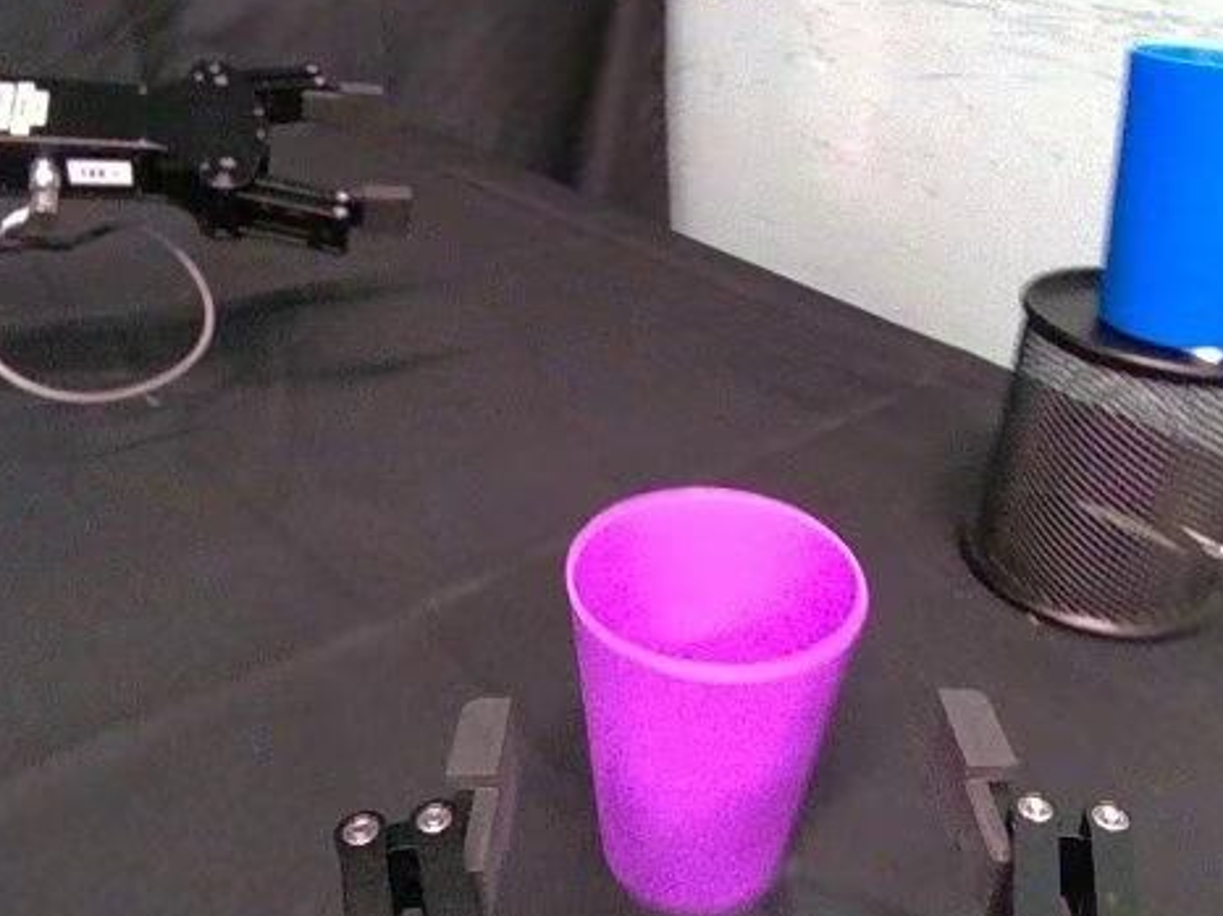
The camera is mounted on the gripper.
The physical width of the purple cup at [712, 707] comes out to 2 inches.
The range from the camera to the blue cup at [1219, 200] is 11 inches.
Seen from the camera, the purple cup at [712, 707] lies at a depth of 7 inches.
